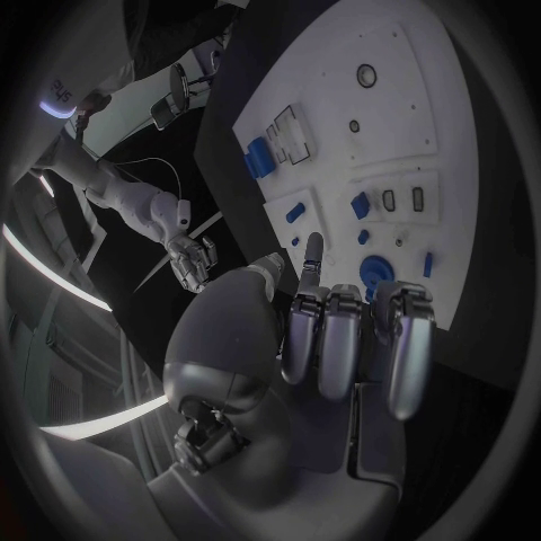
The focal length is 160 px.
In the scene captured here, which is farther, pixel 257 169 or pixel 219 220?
pixel 219 220

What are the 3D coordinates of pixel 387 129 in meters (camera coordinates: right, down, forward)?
(0.120, -0.120, 0.108)

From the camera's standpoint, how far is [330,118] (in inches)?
5.93

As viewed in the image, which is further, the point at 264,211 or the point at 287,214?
the point at 264,211

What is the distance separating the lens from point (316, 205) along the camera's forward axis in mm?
253

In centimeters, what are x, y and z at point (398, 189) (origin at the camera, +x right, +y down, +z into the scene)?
(14.7, -7.6, 13.6)

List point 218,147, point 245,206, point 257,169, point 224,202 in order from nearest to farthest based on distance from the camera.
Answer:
point 257,169 → point 218,147 → point 245,206 → point 224,202

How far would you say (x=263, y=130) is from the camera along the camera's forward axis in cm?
23.7

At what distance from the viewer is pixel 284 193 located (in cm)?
30.5

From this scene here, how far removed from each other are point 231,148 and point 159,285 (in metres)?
1.330

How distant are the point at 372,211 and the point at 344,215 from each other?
55 mm

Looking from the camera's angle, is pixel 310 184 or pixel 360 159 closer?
pixel 360 159

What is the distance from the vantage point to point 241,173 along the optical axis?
14.91 inches

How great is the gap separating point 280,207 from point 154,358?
1423 millimetres

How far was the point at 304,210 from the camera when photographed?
272mm

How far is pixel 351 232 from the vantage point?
0.239 meters

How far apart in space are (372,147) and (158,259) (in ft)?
5.342

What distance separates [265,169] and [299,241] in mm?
145

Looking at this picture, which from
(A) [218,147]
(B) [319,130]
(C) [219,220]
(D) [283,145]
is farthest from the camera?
(C) [219,220]

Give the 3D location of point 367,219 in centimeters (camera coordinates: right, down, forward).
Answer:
(13.5, -6.0, 19.2)

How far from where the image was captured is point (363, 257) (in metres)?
0.247

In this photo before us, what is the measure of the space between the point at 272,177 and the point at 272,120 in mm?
101

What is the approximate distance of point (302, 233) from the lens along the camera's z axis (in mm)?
318
